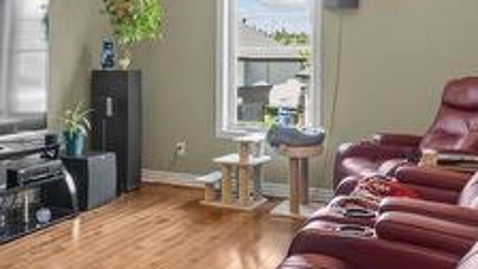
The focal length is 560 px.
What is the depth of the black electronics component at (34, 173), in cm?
392.4
